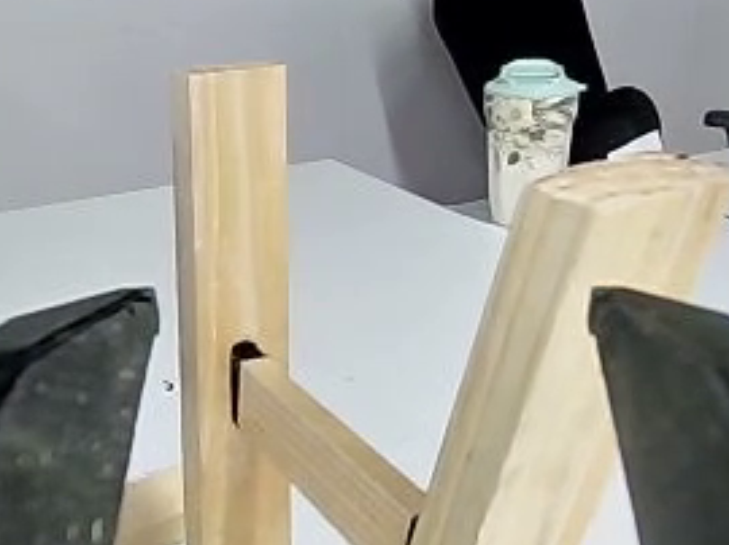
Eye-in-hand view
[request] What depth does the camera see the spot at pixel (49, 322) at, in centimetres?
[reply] 8.6 cm
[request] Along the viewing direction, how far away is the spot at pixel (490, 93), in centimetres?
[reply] 76.7 cm
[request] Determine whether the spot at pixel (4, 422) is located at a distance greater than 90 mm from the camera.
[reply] no
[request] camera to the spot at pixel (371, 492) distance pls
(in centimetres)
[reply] 21.9 cm
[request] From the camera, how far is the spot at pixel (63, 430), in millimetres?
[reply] 80 mm
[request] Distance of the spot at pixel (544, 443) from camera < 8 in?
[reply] yes
